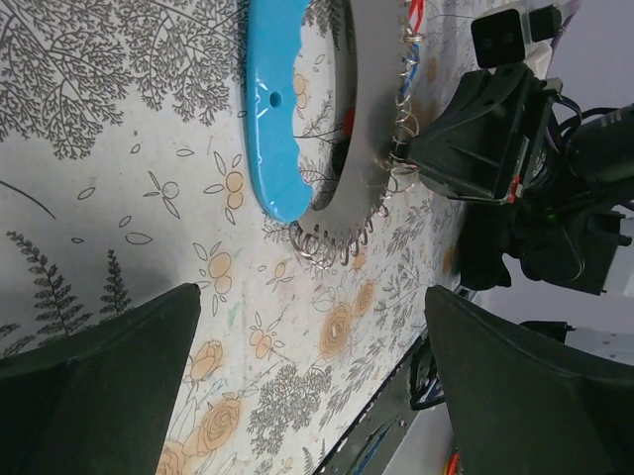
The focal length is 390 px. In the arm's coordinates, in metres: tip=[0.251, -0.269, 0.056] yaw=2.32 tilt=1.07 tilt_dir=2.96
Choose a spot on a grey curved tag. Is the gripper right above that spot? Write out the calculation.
Grey curved tag: at (369, 89)
Spot straight below the gripper: (229, 266)
Offset right in the image ≈ 0.110 m
Offset up in the image ≈ 0.080 m
Image right, in the arm's axes = (cos(yaw), sin(yaw)) = (cos(2.32), sin(2.32)) = (-0.681, 0.732)
Image up, in the arm's axes = (-sin(yaw), cos(yaw)) = (-0.732, -0.681)
Move = offset right × image right + offset up × image up = 0.110 × (-0.681, 0.732) + 0.080 × (-0.732, -0.681) = (-0.133, 0.026) m
Target = tip + move = (0.251, -0.269) + (-0.133, 0.026) = (0.118, -0.243) m
Length of the move = √((-0.133)² + 0.026²) = 0.136 m
Lined up (within 0.02 m)? 0.136 ≥ 0.02, so no
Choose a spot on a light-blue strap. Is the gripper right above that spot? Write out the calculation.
Light-blue strap: at (269, 119)
Spot straight below the gripper: (229, 266)
Offset right in the image ≈ 0.023 m
Offset up in the image ≈ 0.063 m
Image right, in the arm's axes = (cos(yaw), sin(yaw)) = (cos(2.32), sin(2.32)) = (-0.681, 0.732)
Image up, in the arm's axes = (-sin(yaw), cos(yaw)) = (-0.732, -0.681)
Move = offset right × image right + offset up × image up = 0.023 × (-0.681, 0.732) + 0.063 × (-0.732, -0.681) = (-0.062, -0.026) m
Target = tip + move = (0.251, -0.269) + (-0.062, -0.026) = (0.189, -0.295) m
Length of the move = √((-0.062)² + (-0.026)²) = 0.067 m
Lined up (within 0.02 m)? 0.067 ≥ 0.02, so no
